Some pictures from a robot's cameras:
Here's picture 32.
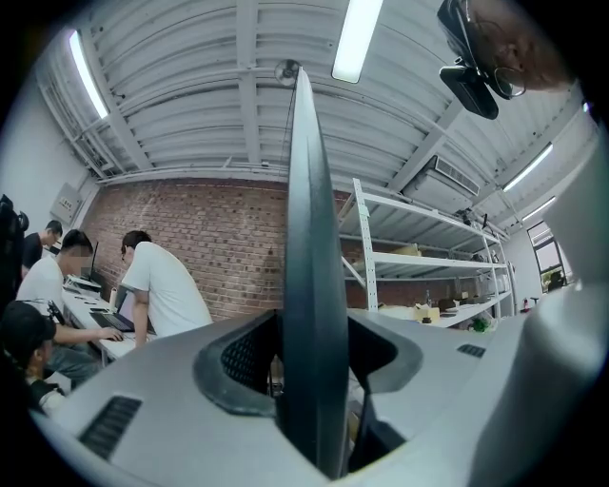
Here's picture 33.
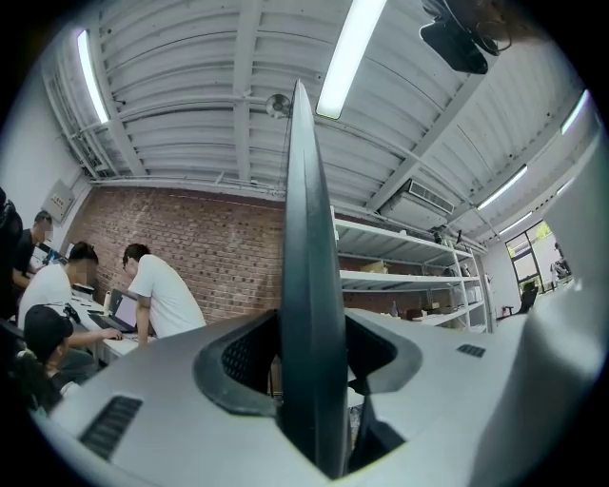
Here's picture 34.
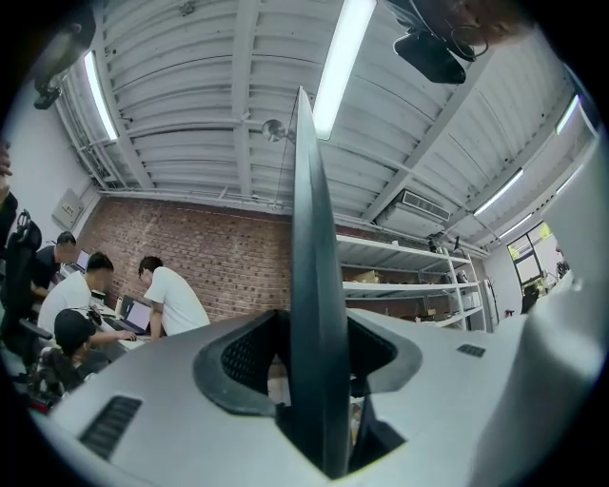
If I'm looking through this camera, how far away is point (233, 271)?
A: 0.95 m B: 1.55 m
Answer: B
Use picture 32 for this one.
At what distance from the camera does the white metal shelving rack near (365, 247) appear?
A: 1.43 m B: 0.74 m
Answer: B
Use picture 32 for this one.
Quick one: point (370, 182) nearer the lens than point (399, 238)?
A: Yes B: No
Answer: B
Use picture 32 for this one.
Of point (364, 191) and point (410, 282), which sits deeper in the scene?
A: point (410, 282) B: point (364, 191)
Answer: B
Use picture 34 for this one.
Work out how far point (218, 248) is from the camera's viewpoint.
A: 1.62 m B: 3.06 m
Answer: A
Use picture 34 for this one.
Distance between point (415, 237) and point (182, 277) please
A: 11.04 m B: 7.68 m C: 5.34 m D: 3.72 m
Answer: D
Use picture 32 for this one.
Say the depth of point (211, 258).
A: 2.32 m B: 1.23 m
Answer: B
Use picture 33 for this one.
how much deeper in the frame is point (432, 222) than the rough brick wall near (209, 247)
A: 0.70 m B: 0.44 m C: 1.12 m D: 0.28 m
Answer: A
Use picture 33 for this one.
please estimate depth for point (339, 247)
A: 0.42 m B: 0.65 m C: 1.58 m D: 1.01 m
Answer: C
